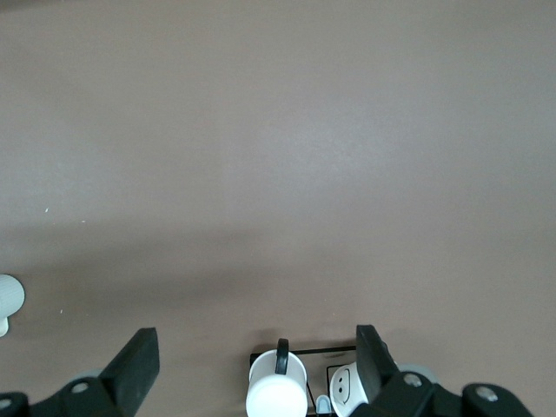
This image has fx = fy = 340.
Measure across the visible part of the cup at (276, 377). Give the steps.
Actual size: about 8.6 cm
Endpoints: (249, 377), (306, 377)
Size in the image = 306 - 249 = 57 px
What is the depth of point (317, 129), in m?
0.579
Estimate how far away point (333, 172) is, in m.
0.586
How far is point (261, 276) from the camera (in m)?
0.603
